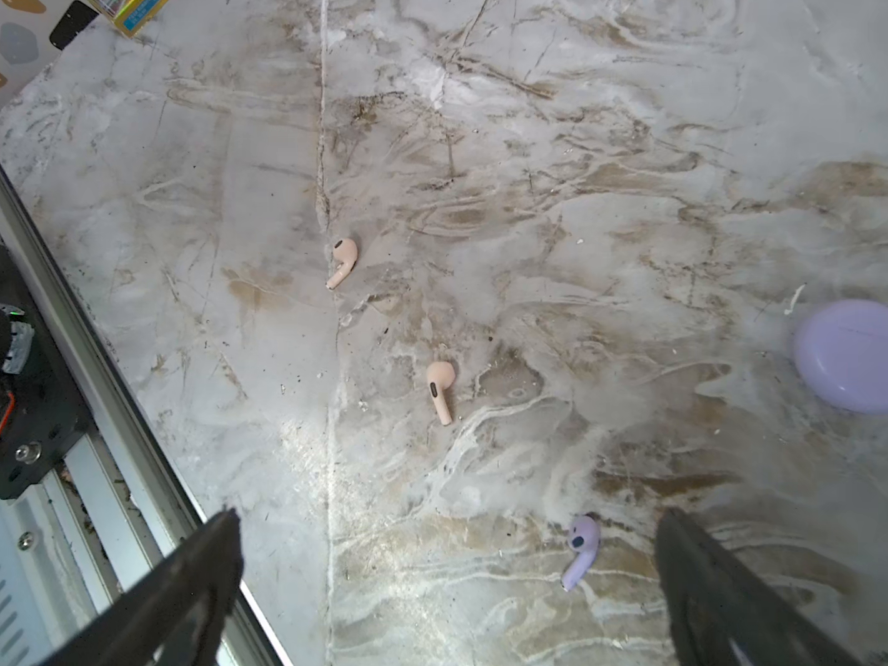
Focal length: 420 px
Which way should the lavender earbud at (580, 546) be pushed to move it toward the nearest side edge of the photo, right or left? right
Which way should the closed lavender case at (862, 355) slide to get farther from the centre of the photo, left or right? right
